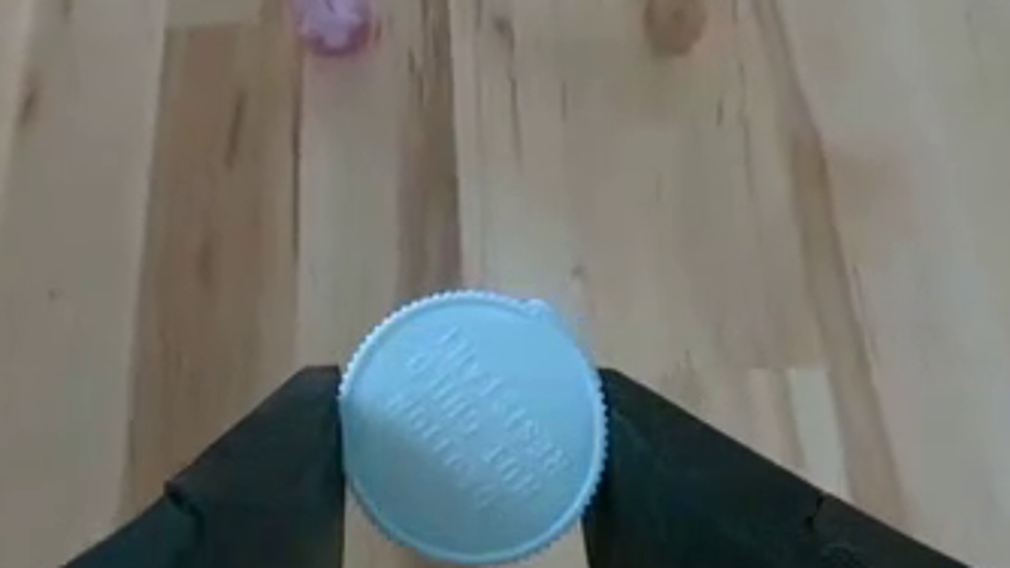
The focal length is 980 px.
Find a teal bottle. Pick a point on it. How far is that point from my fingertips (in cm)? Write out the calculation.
Where the fingertips would meet: at (478, 417), depth ≈ 11.0 cm
Teal bottle: at (470, 430), depth ≈ 9.2 cm
Forward = object depth − fingertip depth = 9.2 − 11.0 = -1.8 cm
Right of the fingertips ≈ -0.2 cm
Down from the fingertips ≈ -0.2 cm
Straight-line distance = √(forward² + right² + down²) = √((-1.8)² + (-0.2)² + (-0.2)²) = 1.8 cm
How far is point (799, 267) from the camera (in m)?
0.251
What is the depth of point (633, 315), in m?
0.250
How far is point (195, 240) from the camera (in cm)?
27.1
